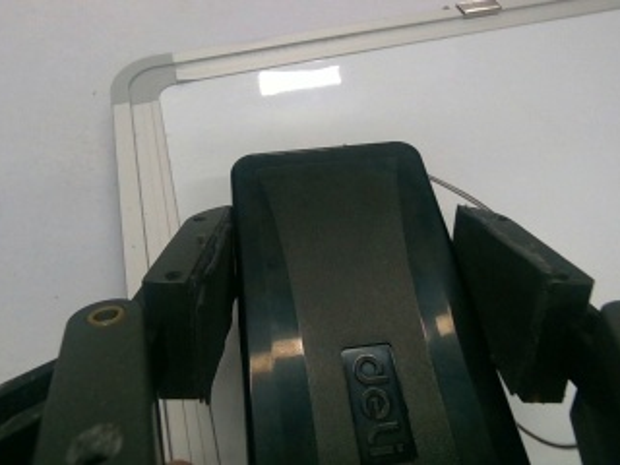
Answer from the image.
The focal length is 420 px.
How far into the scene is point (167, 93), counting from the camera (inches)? It's roughly 6.3 in from the lens.
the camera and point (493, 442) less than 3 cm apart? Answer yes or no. No.
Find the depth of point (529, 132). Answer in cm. 16.1 cm or so.
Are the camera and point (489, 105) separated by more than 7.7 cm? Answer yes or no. Yes.
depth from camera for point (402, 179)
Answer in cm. Around 9.4 cm.
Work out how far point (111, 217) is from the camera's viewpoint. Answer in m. Estimated at 0.142 m.
